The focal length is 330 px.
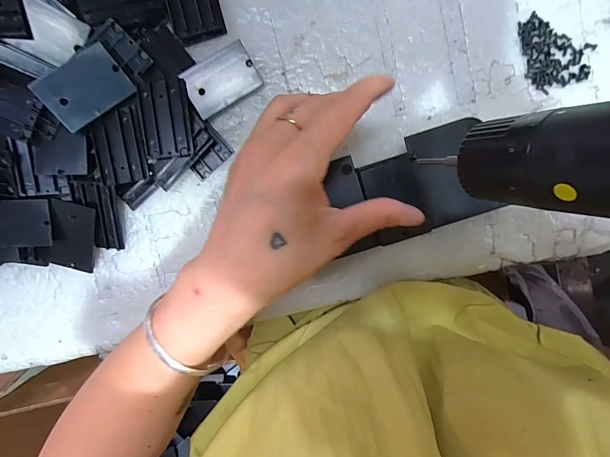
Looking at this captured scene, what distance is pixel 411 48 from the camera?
0.255m

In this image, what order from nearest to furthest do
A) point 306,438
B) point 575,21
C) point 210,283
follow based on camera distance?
point 306,438, point 210,283, point 575,21

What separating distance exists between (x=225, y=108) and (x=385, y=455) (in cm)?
24.7

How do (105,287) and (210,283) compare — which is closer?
(210,283)

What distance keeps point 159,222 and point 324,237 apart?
0.534 ft

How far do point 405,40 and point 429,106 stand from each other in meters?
0.054

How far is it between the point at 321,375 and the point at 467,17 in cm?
27.7

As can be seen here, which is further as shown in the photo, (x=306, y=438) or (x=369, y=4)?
(x=369, y=4)

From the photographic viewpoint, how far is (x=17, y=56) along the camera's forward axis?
8.75 inches

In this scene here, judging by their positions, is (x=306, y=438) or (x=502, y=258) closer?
(x=306, y=438)

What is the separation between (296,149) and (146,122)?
15.1 cm

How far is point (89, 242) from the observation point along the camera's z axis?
261mm

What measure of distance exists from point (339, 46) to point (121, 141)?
180mm

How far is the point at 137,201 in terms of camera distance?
0.860 feet

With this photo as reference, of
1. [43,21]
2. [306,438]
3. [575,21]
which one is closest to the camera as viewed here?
[306,438]

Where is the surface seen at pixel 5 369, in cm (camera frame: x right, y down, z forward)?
(-25.8, 12.1, 28.3)

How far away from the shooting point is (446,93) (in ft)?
0.842

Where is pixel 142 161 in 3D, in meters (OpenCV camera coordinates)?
(-0.122, -0.050, 0.246)

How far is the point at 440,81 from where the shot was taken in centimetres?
25.6

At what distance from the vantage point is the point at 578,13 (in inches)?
9.75

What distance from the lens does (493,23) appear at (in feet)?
0.823

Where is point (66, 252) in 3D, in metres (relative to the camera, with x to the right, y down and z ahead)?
(-0.193, 0.019, 0.266)

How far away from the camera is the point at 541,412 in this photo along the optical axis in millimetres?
133
